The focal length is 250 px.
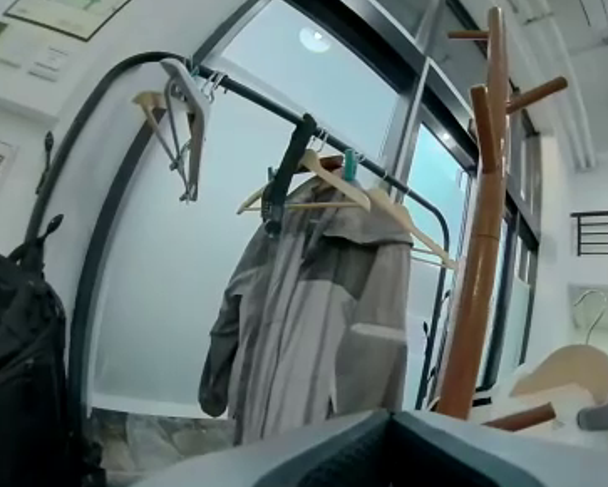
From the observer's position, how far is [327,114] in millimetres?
1144

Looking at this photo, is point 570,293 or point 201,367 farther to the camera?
point 570,293

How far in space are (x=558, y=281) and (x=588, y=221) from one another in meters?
1.755

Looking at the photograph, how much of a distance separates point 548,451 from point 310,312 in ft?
1.514

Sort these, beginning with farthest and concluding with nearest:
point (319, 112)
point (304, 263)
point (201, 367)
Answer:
point (319, 112) → point (201, 367) → point (304, 263)

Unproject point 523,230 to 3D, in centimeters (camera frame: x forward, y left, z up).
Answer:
(214.5, -239.5, 25.7)

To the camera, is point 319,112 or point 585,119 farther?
point 585,119

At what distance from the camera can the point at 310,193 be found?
56.6 centimetres

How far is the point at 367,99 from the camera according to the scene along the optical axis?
127.6 centimetres

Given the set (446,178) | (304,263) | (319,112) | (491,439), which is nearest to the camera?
(491,439)

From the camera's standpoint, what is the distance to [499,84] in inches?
10.08

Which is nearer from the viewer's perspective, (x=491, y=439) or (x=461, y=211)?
(x=491, y=439)

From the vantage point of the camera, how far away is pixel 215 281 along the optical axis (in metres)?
0.844

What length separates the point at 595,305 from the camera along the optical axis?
6.797ft

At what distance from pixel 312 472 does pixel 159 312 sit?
853mm

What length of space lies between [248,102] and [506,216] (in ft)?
7.837

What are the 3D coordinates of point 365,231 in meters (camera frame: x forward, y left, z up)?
(0.491, -0.119, 0.025)

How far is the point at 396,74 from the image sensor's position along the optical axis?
1.331 m

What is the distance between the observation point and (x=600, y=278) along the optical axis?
197.5 centimetres

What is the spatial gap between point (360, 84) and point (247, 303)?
128.1 cm

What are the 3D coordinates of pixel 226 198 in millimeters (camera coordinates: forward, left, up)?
(887, 258, 152)

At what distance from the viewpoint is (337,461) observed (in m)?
0.061

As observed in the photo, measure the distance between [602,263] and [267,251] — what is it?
454.7 cm
